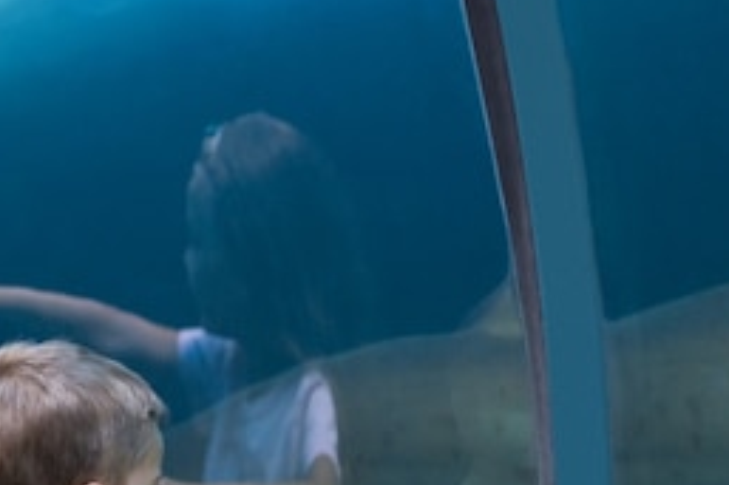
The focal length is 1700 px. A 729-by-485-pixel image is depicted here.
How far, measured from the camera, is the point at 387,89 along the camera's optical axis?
4.46 metres

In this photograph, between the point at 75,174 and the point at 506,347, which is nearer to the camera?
the point at 506,347

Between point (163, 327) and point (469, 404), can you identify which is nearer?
point (469, 404)

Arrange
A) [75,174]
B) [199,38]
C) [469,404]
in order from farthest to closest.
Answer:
[75,174] → [199,38] → [469,404]

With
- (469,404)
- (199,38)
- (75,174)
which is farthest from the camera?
(75,174)

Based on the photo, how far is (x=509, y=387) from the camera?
14.1 feet

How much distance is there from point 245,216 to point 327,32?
684 mm

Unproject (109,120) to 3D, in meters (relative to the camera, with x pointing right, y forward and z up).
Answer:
(-0.87, 5.82, 0.41)

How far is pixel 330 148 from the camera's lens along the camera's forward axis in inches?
181

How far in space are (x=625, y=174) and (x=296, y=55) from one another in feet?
3.77

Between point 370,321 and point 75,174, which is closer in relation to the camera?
point 370,321

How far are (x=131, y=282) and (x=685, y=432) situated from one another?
195 cm

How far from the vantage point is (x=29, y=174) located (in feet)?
20.5

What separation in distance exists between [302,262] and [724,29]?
1.74 metres

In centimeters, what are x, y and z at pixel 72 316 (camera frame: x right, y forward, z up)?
(-103, 595, -26)

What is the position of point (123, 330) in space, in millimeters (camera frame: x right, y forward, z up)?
(-807, 5666, -294)

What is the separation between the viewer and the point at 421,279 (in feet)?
14.5

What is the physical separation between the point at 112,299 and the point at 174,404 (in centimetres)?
117

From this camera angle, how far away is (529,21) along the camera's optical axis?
8.36 ft

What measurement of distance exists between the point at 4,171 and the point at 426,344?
2456 millimetres

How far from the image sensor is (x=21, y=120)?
6.42 m

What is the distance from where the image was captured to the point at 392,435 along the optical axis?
14.3ft

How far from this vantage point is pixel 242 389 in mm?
4736
